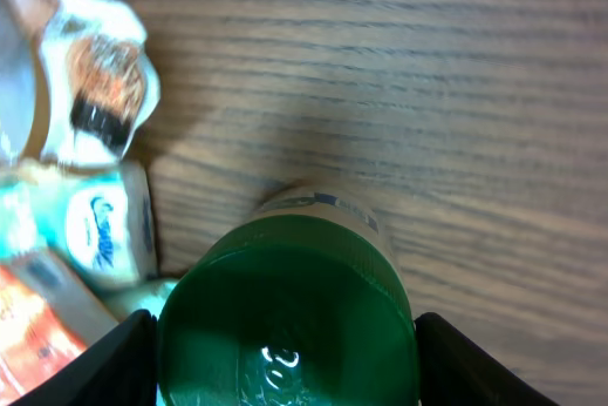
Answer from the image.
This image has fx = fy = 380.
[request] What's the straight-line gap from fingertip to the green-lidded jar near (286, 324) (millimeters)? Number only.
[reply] 12
